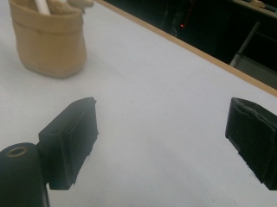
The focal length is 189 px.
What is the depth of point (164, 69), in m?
0.338
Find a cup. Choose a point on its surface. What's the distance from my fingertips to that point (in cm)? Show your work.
Where the fingertips would meet: pixel (161, 114), depth ≈ 11.2 cm
Cup: pixel (49, 40), depth ≈ 21.0 cm
Ahead = object depth − fingertip depth = 21.0 − 11.2 = 9.8 cm
Right of the fingertips ≈ -11.8 cm
Down from the fingertips ≈ -7.7 cm
Straight-line distance = √(ahead² + right² + down²) = √(9.8² + (-11.8)² + (-7.7)²) = 17.2 cm
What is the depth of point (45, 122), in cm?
18.5
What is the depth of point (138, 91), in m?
0.267
